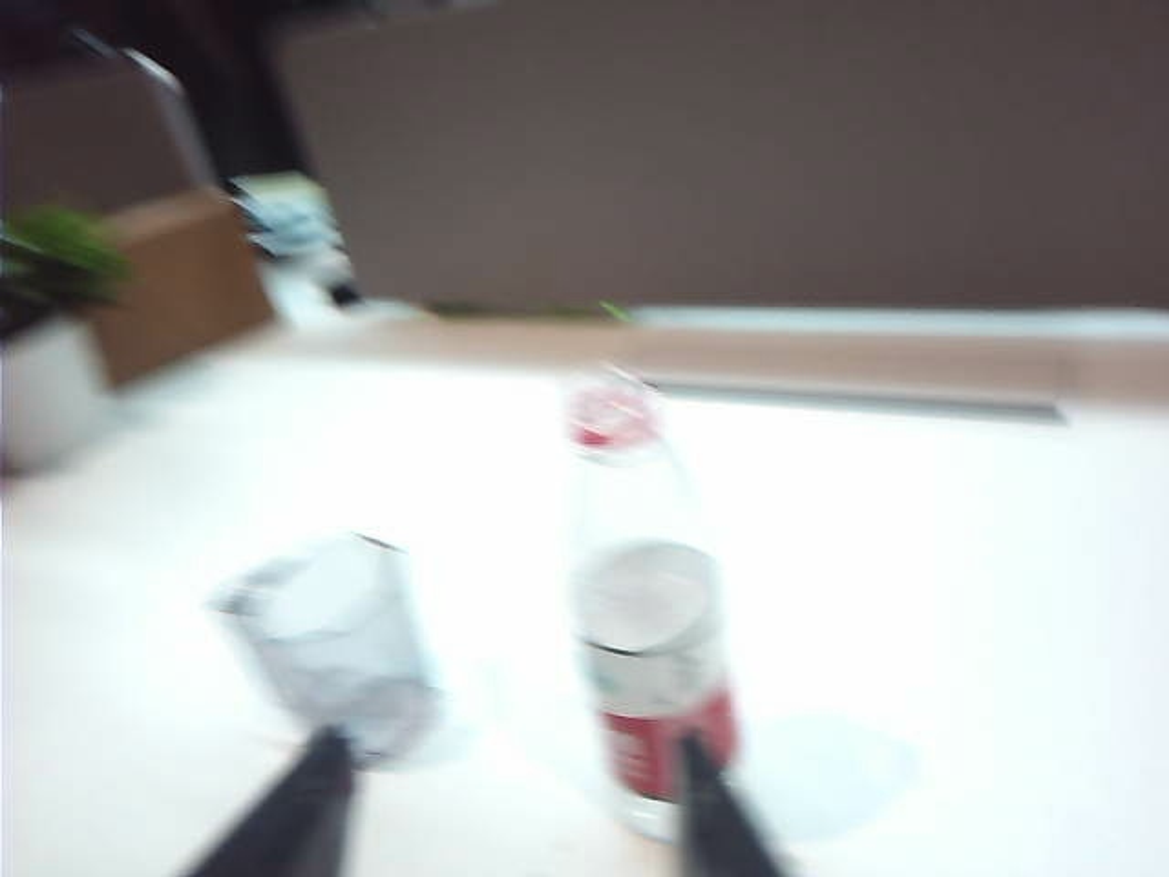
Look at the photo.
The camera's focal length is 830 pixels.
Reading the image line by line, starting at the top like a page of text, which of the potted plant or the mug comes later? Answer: The mug
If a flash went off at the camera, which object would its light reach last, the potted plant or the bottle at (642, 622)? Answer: The potted plant
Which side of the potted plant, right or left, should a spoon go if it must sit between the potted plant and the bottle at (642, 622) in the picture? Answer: Right
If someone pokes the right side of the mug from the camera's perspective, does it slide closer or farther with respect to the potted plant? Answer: Closer
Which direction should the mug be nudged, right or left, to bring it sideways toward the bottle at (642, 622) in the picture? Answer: Right
